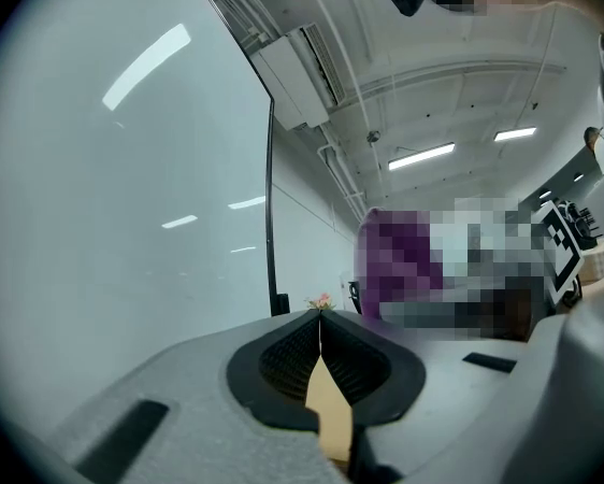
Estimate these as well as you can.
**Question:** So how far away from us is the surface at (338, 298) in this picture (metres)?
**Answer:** 2.31 metres

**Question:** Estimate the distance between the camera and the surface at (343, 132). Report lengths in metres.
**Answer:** 2.41 metres

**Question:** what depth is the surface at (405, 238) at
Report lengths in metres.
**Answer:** 0.12 metres

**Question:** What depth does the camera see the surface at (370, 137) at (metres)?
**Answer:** 1.72 metres

